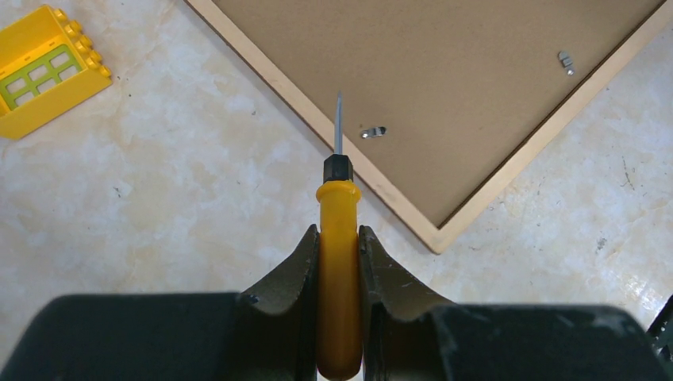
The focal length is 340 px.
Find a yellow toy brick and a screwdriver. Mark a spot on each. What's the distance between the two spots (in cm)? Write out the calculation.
Yellow toy brick: pixel (55, 73), depth ≈ 30.2 cm
Screwdriver: pixel (337, 194), depth ≈ 14.0 cm
Gap in the image plane ≈ 27.5 cm
Depth gap = 30.2 − 14.0 = 16.2 cm
Distance = √(gap in the image plane² + depth gap²) = √(27.5² + 16.2²) = 31.9 cm
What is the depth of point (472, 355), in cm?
3.6
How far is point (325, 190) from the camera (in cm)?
14.2
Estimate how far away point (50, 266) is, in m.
0.294
